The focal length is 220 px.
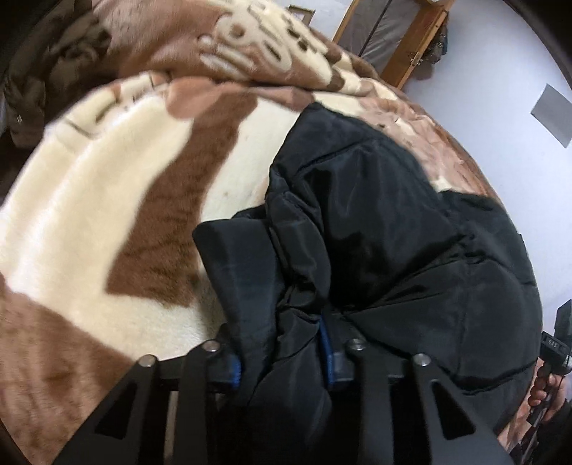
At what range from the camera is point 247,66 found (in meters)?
0.309

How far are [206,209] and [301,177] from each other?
3.57 inches

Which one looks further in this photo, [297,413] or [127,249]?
[127,249]

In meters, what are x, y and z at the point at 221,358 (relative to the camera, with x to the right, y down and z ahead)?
(-0.024, 0.044, 0.076)

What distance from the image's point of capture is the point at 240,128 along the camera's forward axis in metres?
0.244

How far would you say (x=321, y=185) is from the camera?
0.121 metres

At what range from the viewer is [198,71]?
0.899 feet

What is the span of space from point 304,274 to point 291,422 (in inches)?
2.60

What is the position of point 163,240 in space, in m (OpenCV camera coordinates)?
(-0.089, -0.004, 0.147)

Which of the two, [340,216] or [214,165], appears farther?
[214,165]

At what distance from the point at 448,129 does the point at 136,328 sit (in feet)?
7.292

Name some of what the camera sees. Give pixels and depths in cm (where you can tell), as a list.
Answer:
- dark brown coat [47, 72]
- black padded jacket [386, 229]: 11.3 cm

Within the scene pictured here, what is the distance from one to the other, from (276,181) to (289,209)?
0.073ft

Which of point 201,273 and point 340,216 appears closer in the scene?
point 340,216

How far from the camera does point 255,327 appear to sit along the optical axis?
8.9 centimetres

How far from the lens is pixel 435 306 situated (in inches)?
3.78

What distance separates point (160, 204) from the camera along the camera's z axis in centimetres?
16.2

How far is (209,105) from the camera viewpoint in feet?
0.845
